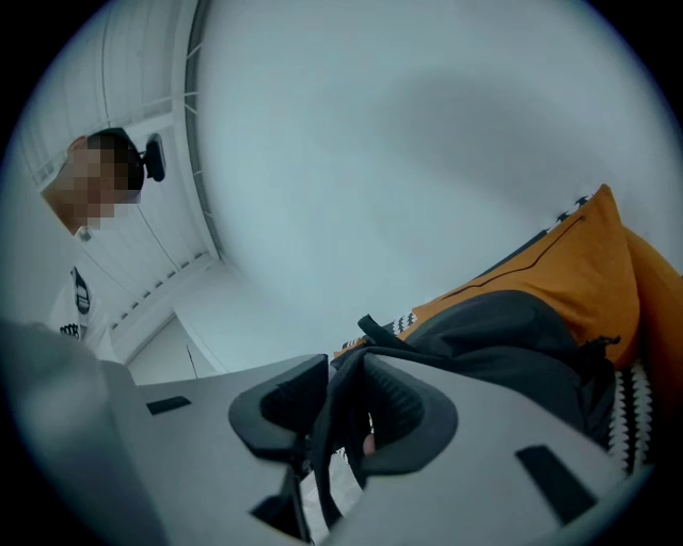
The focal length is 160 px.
> Distance of the point at x=339, y=322 from the lens? [m] Number only.
1.16
> What's the camera depth reading for the point at x=286, y=289? [m] Number only.
1.40
> How far into the scene is the point at x=383, y=135, counting from the camera? [m] Number only.
0.36
> how far is the point at x=264, y=291 from the point at x=339, y=322 in real life
[m] Number only.
1.27
> whether the point at x=204, y=270 is farther from the viewer than the point at x=255, y=360
Yes.
> What is the depth value of the point at x=232, y=304? [m] Number only.
2.01
